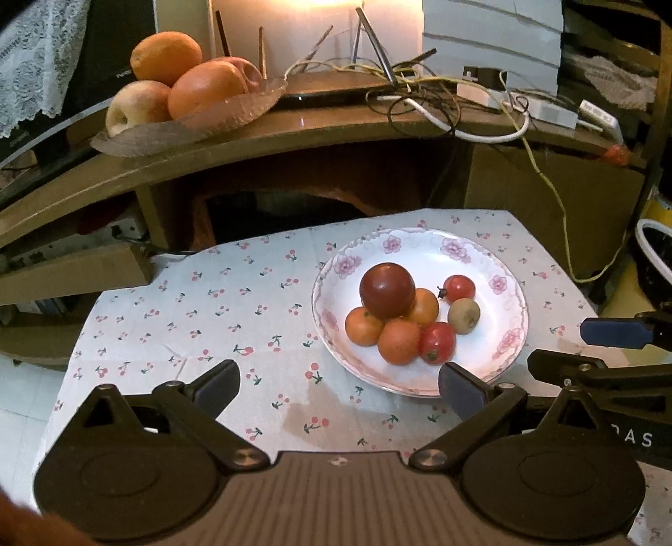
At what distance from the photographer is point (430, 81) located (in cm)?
36.1

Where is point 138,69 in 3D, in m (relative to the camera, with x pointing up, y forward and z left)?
(0.247, 0.228, 0.223)

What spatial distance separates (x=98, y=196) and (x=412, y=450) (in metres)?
0.380

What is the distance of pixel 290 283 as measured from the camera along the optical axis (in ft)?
1.028

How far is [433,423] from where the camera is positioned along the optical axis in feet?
0.668

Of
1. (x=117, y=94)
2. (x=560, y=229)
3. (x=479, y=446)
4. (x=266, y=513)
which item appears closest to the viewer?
(x=266, y=513)

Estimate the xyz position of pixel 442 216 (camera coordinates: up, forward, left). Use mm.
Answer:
(93, 366, -130)

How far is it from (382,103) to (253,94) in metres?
0.198

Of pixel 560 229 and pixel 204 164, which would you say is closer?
pixel 204 164

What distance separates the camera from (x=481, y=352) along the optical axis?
0.230m

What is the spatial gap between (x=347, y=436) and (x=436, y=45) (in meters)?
0.705

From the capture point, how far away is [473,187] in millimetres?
371

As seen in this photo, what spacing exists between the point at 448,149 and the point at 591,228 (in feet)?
1.028

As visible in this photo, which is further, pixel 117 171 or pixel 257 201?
pixel 257 201

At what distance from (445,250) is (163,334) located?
0.294m

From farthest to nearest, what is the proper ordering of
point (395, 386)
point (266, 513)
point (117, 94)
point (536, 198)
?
point (536, 198), point (117, 94), point (395, 386), point (266, 513)

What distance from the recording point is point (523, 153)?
0.331 meters

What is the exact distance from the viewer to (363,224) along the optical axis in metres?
0.368

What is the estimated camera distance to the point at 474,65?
505mm

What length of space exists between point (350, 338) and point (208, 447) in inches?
7.11

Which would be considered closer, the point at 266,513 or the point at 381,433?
the point at 266,513

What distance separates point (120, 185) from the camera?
10.09 inches

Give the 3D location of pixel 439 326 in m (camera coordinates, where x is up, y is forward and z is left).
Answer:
(-0.026, 0.225, -0.076)
